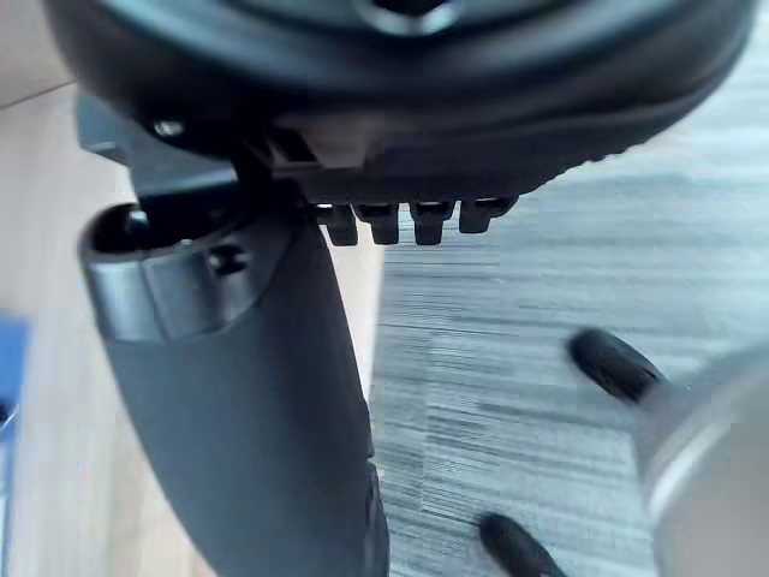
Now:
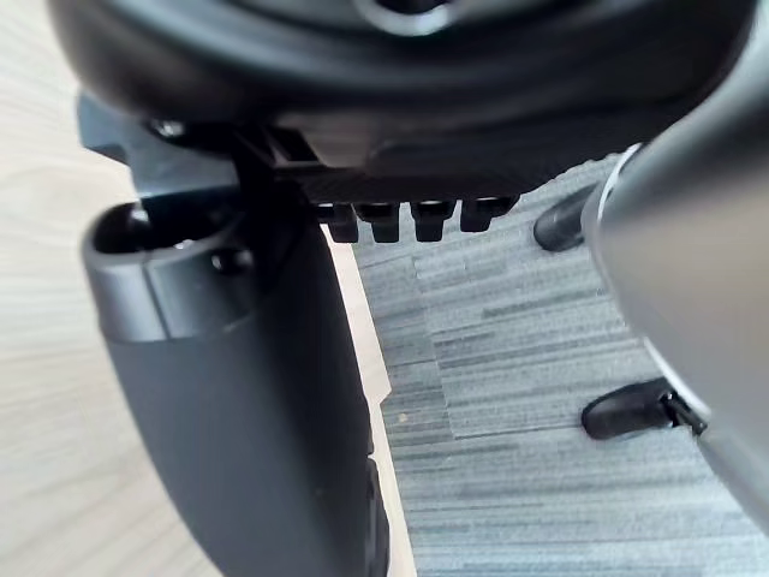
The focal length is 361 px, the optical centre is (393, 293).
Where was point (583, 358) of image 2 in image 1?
[562, 485]
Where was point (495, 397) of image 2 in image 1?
[469, 488]
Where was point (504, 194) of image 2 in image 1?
on the gripper
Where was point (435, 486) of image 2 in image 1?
[391, 547]
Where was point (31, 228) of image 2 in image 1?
hidden
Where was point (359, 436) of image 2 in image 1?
on the gripper
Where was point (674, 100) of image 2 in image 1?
on the gripper
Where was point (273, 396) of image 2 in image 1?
on the gripper
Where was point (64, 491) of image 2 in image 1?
[79, 491]
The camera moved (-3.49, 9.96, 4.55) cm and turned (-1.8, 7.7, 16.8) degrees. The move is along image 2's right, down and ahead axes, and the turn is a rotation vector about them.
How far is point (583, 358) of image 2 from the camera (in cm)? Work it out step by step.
In image 1: (562, 485)
Lens distortion: small
Corrected for the turn = (562, 485) rotated by (1.8, -7.7, -16.8) degrees = (547, 414)
Disparity in y = 414 − 358 = 56 px
Pixels from centre = 414 − 293 = 121 px
Depth = (focal length × move down − pixels from centre × move ahead) / disparity = (361 × 9.96 − 121 × 4.55) / 56 = (3595.56 − 550.55) / 56 = 3045.01 / 56 = 54.4 cm
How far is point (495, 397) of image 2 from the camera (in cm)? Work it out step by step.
In image 1: (469, 488)
Lens distortion: small
Corrected for the turn = (469, 488) rotated by (1.8, -7.7, -16.8) degrees = (468, 447)
Disparity in y = 447 − 397 = 50 px
Pixels from centre = 447 − 293 = 154 px
Depth = (focal length × move down − pixels from centre × move ahead) / disparity = (361 × 9.96 − 154 × 4.55) / 50 = (3595.56 − 700.7) / 50 = 2894.86 / 50 = 57.9 cm
